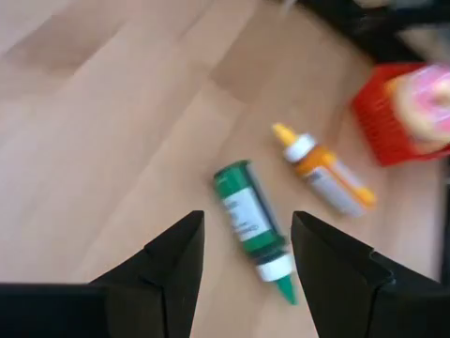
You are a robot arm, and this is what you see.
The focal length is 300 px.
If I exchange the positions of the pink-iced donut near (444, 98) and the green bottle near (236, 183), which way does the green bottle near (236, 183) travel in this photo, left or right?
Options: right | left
right
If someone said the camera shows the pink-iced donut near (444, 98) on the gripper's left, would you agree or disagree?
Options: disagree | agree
disagree
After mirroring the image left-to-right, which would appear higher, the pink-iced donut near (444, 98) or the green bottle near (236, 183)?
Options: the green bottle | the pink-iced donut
the pink-iced donut
